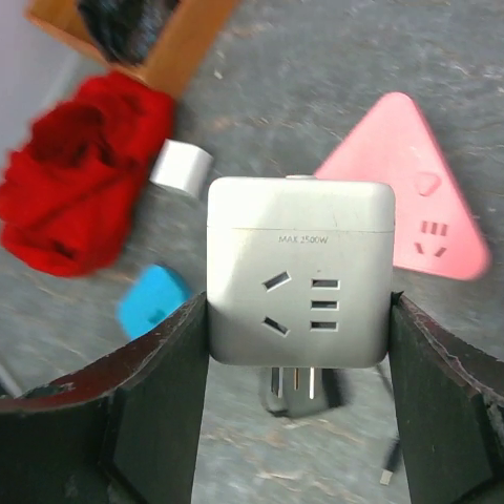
> For my lab report, what is the width of the white cube adapter located at (299, 236)? [mm] A rough figure will do. Leave out the unit.
55
> Work out which of the pink triangular power strip and the white cube adapter located at (299, 236) is closer to the camera.
white cube adapter
